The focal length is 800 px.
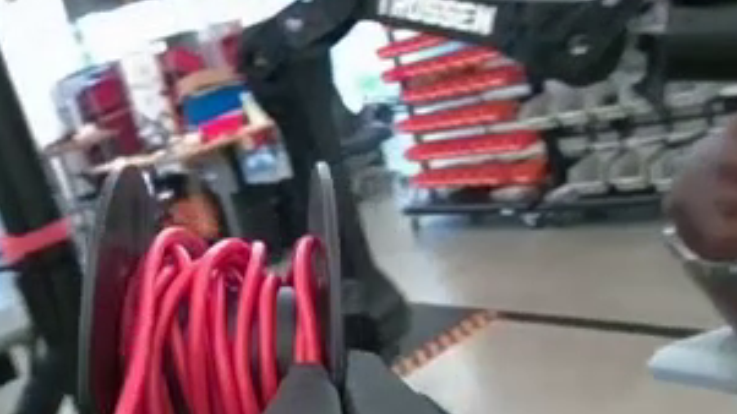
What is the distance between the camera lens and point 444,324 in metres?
3.234

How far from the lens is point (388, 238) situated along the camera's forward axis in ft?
15.664

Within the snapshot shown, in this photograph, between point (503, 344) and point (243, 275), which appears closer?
point (243, 275)

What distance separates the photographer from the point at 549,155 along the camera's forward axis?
405.6 centimetres

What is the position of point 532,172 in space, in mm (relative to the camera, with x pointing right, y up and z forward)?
(804, 165, 4126)

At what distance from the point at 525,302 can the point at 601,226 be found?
886 millimetres

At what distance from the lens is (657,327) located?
8.807 feet

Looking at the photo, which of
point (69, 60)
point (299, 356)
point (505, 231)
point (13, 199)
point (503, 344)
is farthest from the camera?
point (69, 60)

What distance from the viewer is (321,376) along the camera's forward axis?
95 mm

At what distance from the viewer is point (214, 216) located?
18.164ft

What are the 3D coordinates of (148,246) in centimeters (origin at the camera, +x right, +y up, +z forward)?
(-3.7, -0.7, 13.1)

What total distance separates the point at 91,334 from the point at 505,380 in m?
2.616

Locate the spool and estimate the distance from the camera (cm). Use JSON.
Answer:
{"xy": [189, 358], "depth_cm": 11.4}

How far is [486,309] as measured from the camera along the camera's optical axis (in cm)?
324.4

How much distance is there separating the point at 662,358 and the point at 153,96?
17.068ft

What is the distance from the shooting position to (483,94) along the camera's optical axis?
14.027 ft

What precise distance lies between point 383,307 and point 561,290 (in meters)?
2.613

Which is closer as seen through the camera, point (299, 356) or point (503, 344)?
point (299, 356)
